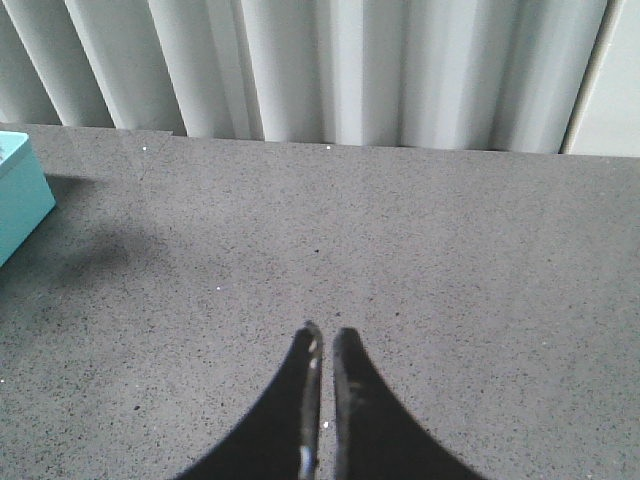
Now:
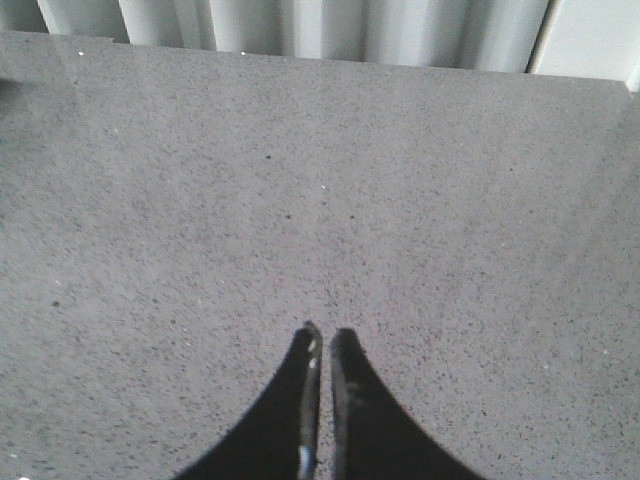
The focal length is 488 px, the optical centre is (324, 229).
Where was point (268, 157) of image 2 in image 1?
[316, 251]
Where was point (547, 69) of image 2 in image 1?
[581, 149]
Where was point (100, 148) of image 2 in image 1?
[166, 246]
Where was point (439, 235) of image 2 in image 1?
[481, 332]
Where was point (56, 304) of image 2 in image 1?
[135, 407]
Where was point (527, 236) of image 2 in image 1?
[567, 333]
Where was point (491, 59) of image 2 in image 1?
[525, 142]
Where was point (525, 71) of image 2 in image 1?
[559, 152]
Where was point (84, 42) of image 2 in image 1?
[147, 136]
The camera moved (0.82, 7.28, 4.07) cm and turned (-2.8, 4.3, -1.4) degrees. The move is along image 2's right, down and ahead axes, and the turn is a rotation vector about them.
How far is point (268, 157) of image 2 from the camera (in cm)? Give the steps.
Same point in image 1: (316, 251)
Lens distortion: small
With the camera's turn undone = (316, 251) rotated by (2.8, -4.3, 1.4) degrees = (279, 227)
Disparity in y = 227 − 157 = 70 px
Pixels from centre = 227 − 229 = -2 px
Depth = (focal length × move down − pixels from centre × move ahead) / disparity = (488 × 7.28 − (-2) × 4.07) / 70 = (3552.64 − (-8.14)) / 70 = 3560.78 / 70 = 50.9 cm
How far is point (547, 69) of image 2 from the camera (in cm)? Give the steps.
Same point in image 1: (581, 149)
Lens distortion: small
With the camera's turn undone = (581, 149) rotated by (2.8, -4.3, 1.4) degrees = (540, 133)
Disparity in y = 133 − 69 = 64 px
Pixels from centre = 133 − 229 = -96 px
Depth = (focal length × move down − pixels from centre × move ahead) / disparity = (488 × 7.28 − (-96) × 4.07) / 64 = (3552.64 − (-390.72)) / 64 = 3943.36 / 64 = 61.6 cm
